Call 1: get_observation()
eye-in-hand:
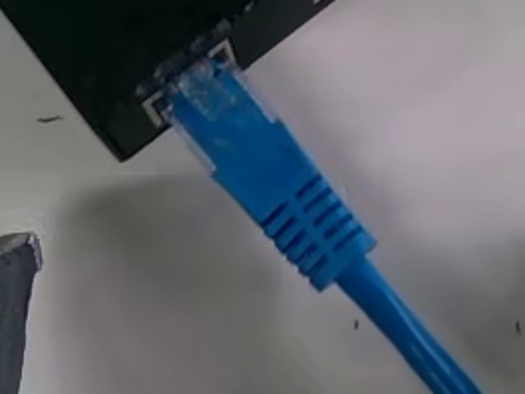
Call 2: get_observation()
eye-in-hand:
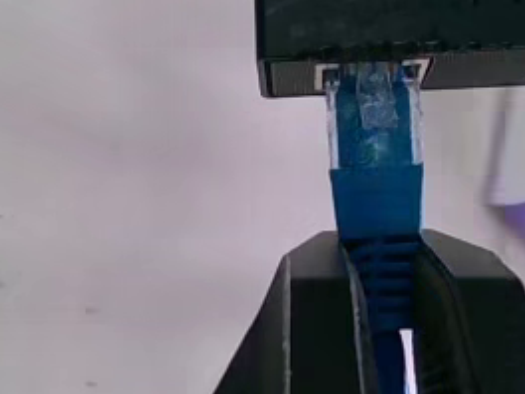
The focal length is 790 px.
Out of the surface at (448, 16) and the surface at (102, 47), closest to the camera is the surface at (448, 16).
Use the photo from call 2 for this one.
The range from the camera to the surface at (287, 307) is 0.078 m.
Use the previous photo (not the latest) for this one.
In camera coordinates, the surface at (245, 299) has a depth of 0.107 m.
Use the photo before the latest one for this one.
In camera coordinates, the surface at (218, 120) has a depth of 0.098 m.
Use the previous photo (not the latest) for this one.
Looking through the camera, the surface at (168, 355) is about 0.105 m away.
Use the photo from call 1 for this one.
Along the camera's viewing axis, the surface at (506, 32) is 0.114 m out.
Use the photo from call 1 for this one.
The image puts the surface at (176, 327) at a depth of 0.106 m.
